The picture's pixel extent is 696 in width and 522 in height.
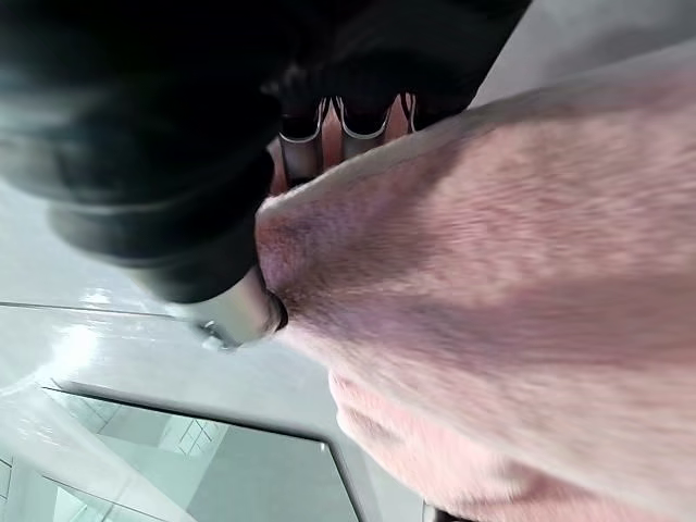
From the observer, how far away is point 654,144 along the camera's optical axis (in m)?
0.09

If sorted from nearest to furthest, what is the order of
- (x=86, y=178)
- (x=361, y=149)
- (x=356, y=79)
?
1. (x=86, y=178)
2. (x=356, y=79)
3. (x=361, y=149)

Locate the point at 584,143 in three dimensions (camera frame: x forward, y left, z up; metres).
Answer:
(0.093, -0.069, 0.036)

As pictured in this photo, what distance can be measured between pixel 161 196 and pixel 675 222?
0.12 metres

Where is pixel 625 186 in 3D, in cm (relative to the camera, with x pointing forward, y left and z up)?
(9.1, -7.8, 2.4)

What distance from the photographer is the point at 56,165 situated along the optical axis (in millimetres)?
59

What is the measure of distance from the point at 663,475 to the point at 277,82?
13.4 centimetres

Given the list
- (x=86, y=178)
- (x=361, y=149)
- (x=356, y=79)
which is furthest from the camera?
(x=361, y=149)

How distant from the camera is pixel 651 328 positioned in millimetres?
88

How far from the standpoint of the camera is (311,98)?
87 mm

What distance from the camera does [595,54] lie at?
0.18 m

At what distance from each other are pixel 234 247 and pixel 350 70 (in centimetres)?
4.9

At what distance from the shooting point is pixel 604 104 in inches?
3.65

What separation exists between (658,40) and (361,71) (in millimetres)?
189

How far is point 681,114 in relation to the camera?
0.08m

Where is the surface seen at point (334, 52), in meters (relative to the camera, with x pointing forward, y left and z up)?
(0.074, -0.001, 0.048)

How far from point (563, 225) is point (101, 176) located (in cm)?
10.7

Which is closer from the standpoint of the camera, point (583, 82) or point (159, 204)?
point (159, 204)

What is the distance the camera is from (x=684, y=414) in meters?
0.08

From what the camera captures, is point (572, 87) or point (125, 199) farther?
point (572, 87)

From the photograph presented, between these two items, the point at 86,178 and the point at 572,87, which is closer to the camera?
the point at 86,178

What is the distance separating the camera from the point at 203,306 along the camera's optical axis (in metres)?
0.10

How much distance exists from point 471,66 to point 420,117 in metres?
0.02
